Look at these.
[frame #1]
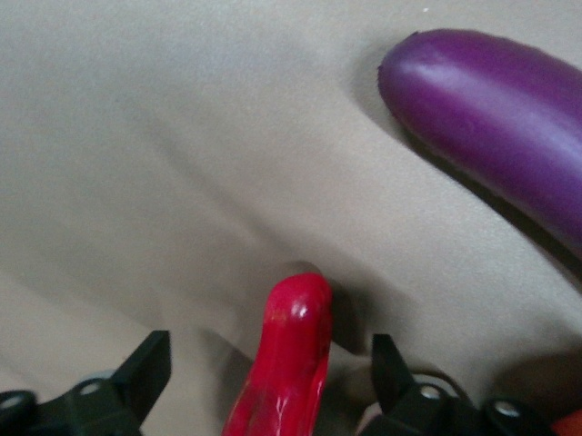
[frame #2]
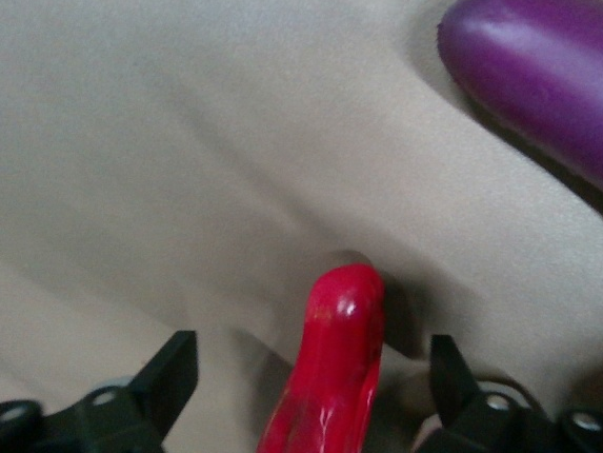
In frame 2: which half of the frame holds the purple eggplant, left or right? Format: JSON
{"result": "right"}

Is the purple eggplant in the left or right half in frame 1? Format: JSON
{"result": "right"}

